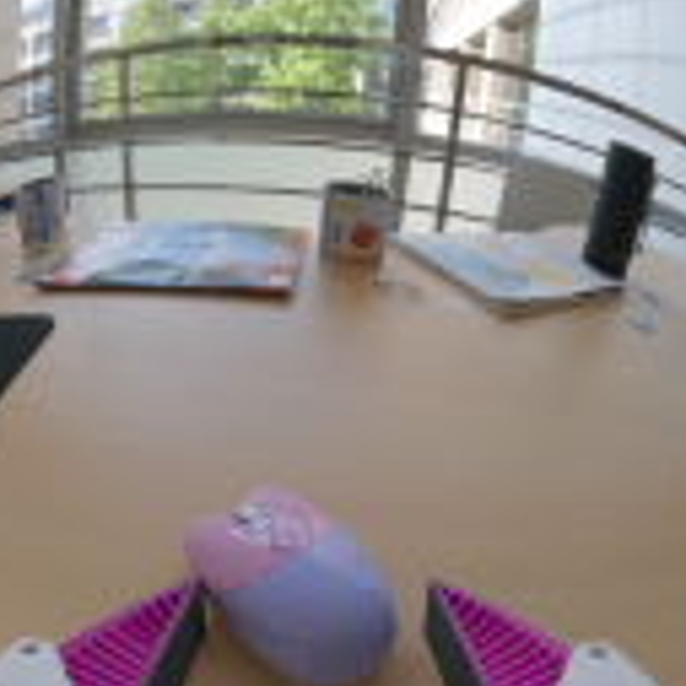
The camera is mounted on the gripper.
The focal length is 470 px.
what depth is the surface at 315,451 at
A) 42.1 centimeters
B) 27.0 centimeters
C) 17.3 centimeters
B) 27.0 centimeters

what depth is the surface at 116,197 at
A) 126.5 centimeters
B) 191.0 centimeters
B) 191.0 centimeters

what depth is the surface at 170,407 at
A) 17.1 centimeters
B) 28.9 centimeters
B) 28.9 centimeters

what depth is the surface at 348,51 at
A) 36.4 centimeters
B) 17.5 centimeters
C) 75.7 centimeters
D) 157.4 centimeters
D) 157.4 centimeters

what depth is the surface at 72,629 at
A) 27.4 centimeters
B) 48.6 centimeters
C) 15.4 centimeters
C) 15.4 centimeters

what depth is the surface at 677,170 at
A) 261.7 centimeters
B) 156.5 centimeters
B) 156.5 centimeters

